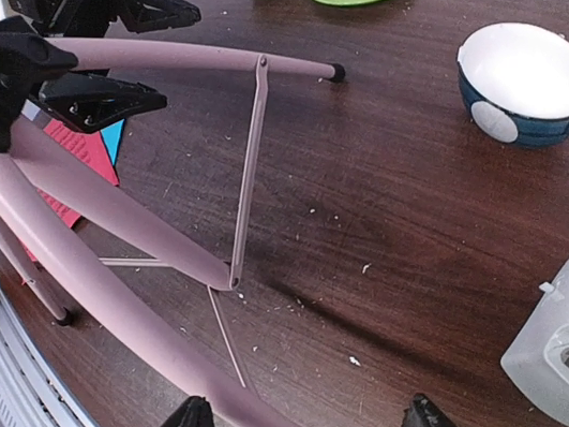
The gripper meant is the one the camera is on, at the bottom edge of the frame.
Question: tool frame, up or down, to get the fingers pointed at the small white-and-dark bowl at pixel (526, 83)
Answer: up

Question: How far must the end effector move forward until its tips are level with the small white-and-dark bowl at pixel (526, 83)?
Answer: 22.8 cm

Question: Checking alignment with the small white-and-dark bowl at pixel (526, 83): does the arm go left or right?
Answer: right

